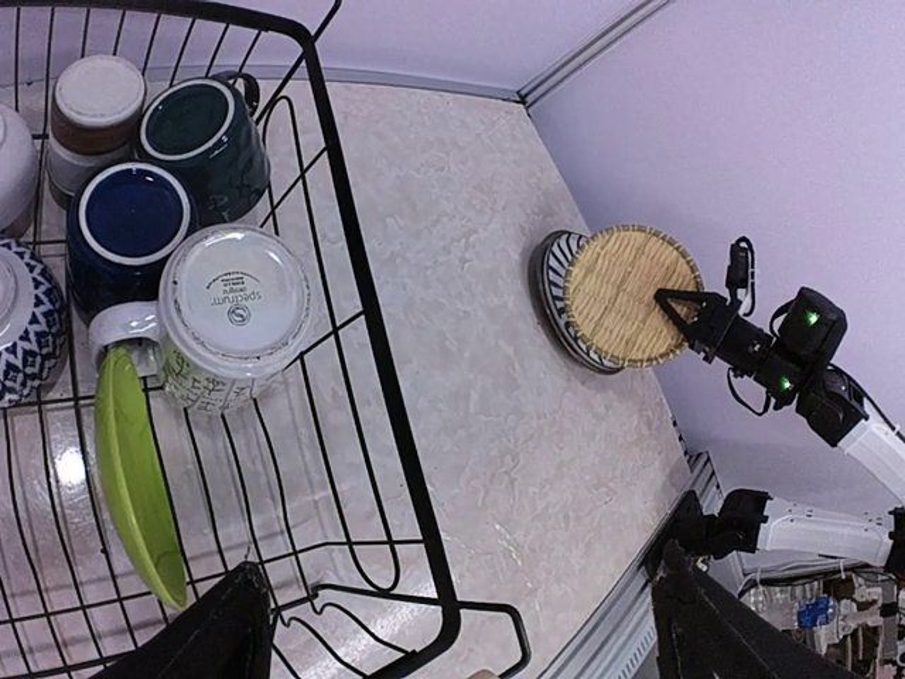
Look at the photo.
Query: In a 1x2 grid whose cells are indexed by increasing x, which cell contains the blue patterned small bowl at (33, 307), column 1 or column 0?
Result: column 0
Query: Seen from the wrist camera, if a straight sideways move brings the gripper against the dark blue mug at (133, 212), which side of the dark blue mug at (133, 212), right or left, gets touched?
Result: right
